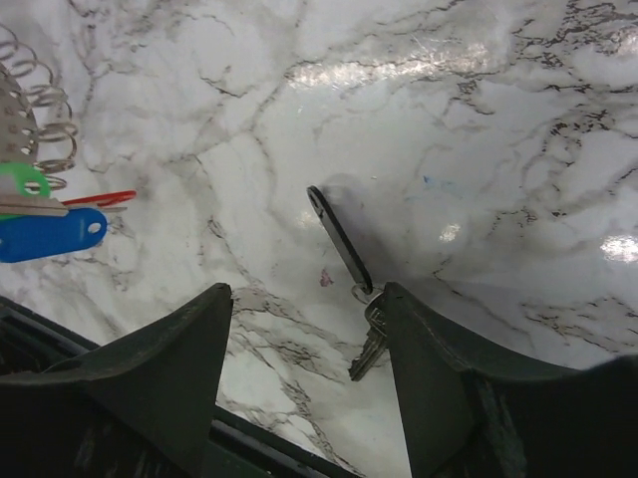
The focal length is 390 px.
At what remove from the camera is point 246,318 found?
21.4 cm

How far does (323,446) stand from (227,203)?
0.458ft

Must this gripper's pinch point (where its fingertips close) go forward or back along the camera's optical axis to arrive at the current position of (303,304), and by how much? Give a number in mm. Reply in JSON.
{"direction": "forward", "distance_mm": 40}

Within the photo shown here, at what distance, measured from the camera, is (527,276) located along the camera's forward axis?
0.431ft

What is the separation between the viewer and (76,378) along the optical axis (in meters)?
0.060

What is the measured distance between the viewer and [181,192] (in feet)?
0.699

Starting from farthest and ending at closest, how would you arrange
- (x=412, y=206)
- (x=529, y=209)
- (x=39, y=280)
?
(x=39, y=280), (x=412, y=206), (x=529, y=209)

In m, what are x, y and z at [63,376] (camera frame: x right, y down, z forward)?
(-0.043, 0.023, 0.064)

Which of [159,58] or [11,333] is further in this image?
[11,333]

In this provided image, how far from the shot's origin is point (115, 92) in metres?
0.219

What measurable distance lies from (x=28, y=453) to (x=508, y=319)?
137 mm

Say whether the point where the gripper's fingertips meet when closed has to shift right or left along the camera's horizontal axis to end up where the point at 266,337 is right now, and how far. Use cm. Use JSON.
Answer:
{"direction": "left", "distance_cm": 2.3}

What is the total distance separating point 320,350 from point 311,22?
143 mm

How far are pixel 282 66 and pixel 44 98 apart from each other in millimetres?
201

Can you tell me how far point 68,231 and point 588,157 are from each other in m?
0.204

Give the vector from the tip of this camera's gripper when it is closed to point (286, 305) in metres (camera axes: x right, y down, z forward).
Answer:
(-0.011, 0.012, 0.046)

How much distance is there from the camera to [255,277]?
0.660 feet

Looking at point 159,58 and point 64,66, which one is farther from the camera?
point 64,66

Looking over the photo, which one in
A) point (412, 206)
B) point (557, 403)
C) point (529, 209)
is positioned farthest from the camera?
point (412, 206)

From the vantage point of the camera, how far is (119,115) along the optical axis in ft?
0.731

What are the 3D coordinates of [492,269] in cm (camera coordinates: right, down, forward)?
(6.0, 1.0, 13.7)

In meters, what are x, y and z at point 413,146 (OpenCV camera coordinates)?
(0.033, -0.034, 0.140)

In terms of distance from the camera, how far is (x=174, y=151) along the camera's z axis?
0.677ft

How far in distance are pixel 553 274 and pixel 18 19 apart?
0.335 metres

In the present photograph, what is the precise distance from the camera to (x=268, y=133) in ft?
0.562

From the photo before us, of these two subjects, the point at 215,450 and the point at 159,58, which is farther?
the point at 215,450

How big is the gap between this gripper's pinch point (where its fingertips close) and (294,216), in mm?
42
